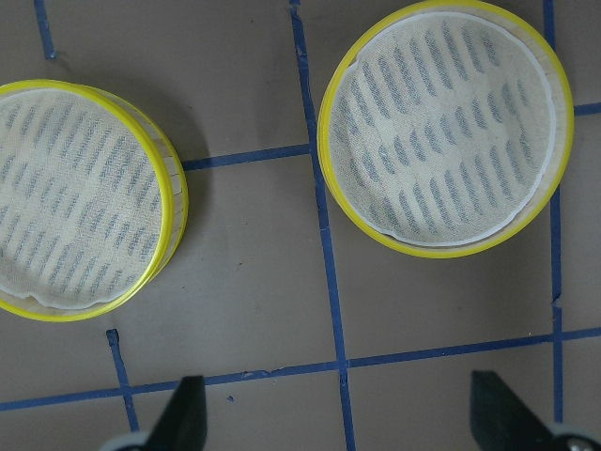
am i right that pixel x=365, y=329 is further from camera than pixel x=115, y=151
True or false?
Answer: True.
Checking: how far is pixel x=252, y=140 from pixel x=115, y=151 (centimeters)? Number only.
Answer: 13.0
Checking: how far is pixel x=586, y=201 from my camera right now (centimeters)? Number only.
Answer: 44.8
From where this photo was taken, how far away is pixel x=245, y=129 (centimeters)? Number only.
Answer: 43.7
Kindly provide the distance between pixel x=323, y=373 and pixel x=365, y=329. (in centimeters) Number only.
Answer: 6.9
